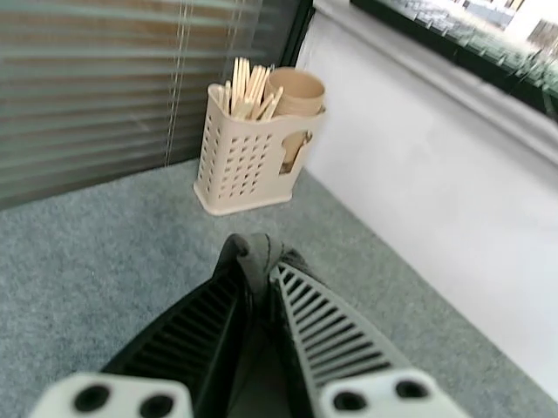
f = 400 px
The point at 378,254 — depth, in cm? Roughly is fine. 61
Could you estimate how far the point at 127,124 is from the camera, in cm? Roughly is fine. 56
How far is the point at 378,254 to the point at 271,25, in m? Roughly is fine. 0.38
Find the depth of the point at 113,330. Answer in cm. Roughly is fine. 43
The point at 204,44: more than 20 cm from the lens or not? yes
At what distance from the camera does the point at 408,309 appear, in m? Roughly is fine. 0.56
